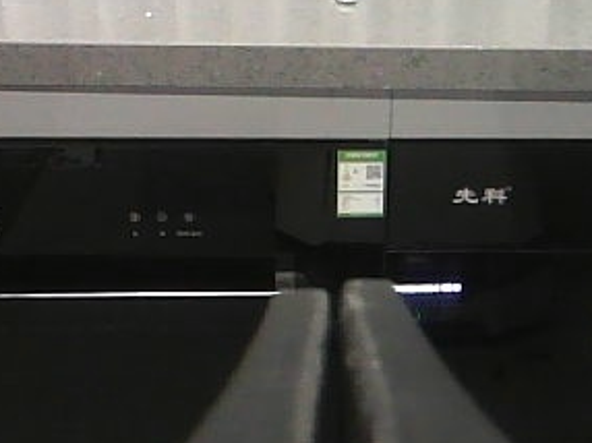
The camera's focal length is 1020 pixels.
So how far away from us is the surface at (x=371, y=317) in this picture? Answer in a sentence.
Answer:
From the viewpoint of this photo, the surface at (x=371, y=317) is 11 centimeters away.
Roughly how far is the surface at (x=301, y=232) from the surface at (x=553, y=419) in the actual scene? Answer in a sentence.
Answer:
In the real scene, the surface at (x=301, y=232) and the surface at (x=553, y=419) are separated by 32 centimeters, point to point.
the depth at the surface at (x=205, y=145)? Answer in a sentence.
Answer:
Looking through the camera, the surface at (x=205, y=145) is about 91 centimeters away.
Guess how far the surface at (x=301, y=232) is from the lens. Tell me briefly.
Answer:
The surface at (x=301, y=232) sits 95 centimeters from the camera.
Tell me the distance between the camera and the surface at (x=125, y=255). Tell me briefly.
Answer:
The surface at (x=125, y=255) sits 96 centimeters from the camera.
